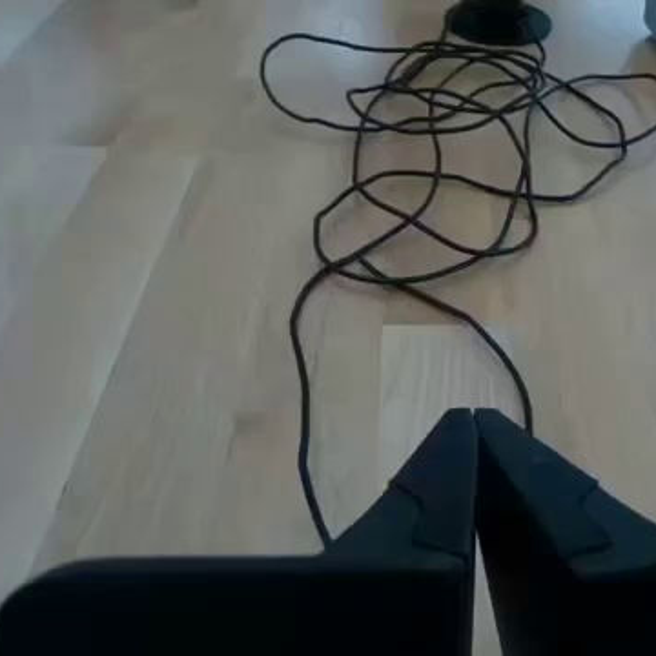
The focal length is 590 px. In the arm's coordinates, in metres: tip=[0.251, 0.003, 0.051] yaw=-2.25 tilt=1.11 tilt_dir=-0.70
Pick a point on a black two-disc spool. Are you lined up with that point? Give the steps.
Black two-disc spool: pixel (507, 30)
Going straight down, the gripper lands at: (447, 560)
Error right in the image ≈ 0.046 m
Error up in the image ≈ 0.312 m
Image right, in the arm's axes = (cos(yaw), sin(yaw)) = (cos(-2.25), sin(-2.25)) = (-0.628, -0.778)
Image up, in the arm's axes = (-sin(yaw), cos(yaw)) = (0.778, -0.628)
Move = error right × image right + error up × image up = 0.046 × (-0.628, -0.778) + 0.312 × (0.778, -0.628) = (0.214, -0.232) m
New position = tip + move = (0.251, 0.003) + (0.214, -0.232) = (0.465, -0.229) m
Length of the move = √(0.214² + (-0.232)²) = 0.316 m
Lined up (within 0.02 m)? 0.316 ≥ 0.02, so no
